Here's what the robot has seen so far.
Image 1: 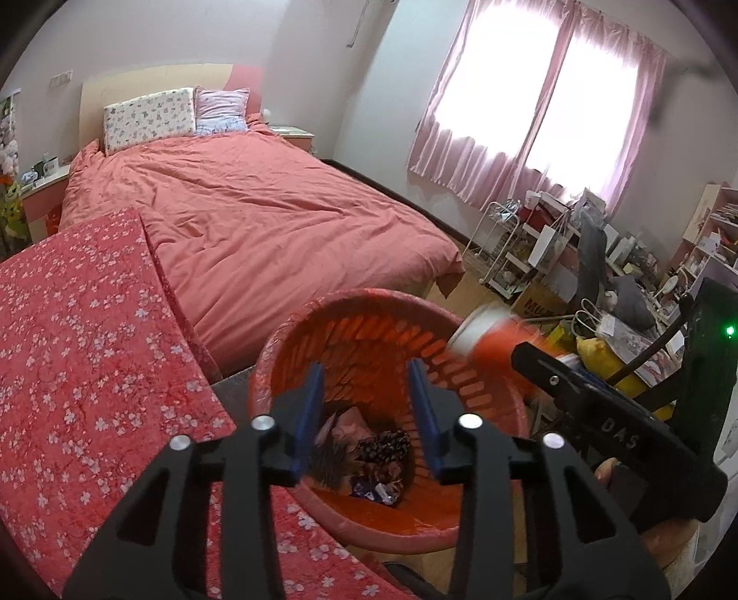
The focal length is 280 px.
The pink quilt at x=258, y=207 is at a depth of eighty-nine centimetres.
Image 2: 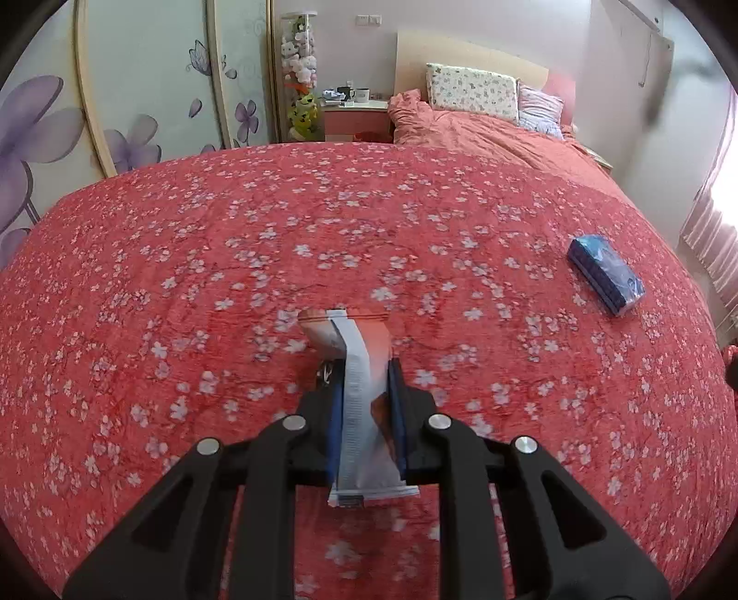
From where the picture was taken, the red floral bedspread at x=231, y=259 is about seventeen centimetres away.
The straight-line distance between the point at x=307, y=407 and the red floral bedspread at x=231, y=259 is thirteen centimetres.
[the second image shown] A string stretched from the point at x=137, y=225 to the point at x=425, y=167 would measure thirty-one centimetres.
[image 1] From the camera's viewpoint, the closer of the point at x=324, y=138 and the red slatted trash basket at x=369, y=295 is the red slatted trash basket at x=369, y=295.
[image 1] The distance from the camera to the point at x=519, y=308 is one hundred sixty-five centimetres.
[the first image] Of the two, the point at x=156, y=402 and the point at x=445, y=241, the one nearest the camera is the point at x=156, y=402.
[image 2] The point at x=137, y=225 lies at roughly twenty centimetres from the camera.
